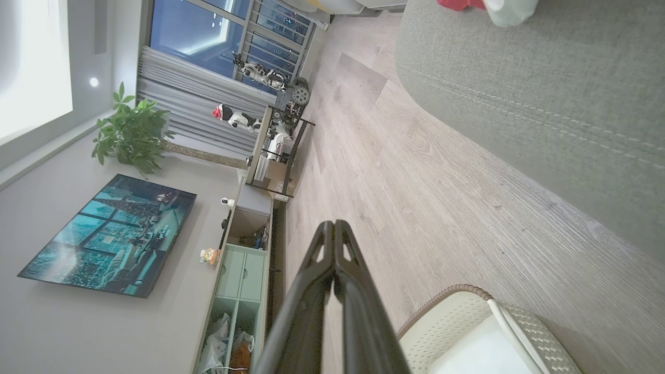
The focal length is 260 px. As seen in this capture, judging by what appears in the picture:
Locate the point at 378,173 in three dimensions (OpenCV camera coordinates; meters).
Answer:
(0.193, -0.055, 1.052)

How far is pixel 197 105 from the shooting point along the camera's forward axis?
3544 millimetres

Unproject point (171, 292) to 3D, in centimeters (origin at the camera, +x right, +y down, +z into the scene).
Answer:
(-115.7, 75.8, 185.5)

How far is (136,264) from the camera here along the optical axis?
6.177 feet

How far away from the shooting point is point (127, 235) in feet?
6.685

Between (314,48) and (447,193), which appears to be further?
(314,48)

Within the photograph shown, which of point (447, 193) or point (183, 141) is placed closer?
point (447, 193)

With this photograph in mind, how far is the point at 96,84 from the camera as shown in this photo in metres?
3.043

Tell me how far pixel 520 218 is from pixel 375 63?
3.912ft

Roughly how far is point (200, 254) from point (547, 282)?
2311 mm

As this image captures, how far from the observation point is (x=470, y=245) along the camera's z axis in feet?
1.902

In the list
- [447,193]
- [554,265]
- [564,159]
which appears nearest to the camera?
[564,159]

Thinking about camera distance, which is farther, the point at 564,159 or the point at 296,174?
the point at 296,174

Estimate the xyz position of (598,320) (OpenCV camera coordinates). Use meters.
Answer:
(0.379, 0.189, 0.353)

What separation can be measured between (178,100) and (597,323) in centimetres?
422.9

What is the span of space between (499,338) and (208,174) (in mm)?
3160

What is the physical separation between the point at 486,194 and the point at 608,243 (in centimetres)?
23.1

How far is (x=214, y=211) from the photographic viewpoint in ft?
8.587

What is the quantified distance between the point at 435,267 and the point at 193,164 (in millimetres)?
3127

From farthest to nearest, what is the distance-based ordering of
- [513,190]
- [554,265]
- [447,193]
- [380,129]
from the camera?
[380,129] > [447,193] > [513,190] > [554,265]

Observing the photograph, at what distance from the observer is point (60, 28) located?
238.6 centimetres

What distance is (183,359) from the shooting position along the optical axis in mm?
1565

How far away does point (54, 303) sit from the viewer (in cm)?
155.0
